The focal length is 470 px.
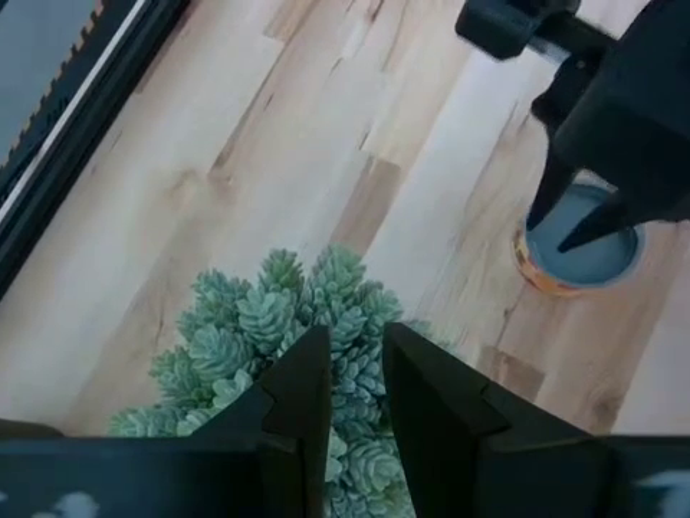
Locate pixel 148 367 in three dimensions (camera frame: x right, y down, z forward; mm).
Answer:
(-134, 74, 308)

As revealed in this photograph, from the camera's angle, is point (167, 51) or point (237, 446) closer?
point (237, 446)

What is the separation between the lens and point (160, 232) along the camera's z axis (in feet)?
1.088

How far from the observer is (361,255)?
0.316 m

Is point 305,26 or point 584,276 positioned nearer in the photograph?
point 584,276

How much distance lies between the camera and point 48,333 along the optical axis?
0.319 meters

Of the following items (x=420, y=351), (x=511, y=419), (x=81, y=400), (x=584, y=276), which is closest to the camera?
(x=511, y=419)

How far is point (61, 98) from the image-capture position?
0.349m

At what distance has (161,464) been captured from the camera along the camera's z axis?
3.4 cm

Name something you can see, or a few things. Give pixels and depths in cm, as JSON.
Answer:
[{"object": "succulent", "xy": [278, 338], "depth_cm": 17.7}, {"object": "blue-topped can", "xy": [578, 258], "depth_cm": 27.5}]

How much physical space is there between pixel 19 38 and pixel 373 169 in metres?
1.753

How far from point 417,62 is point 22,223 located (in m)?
0.314

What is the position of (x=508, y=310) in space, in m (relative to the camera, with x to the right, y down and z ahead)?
(0.102, 0.032, 0.301)

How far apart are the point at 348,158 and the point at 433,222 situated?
0.075 metres

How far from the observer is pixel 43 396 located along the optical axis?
12.13 inches

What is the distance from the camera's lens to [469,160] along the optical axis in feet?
1.075

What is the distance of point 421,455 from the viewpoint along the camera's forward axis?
80mm

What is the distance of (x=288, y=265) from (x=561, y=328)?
0.184m
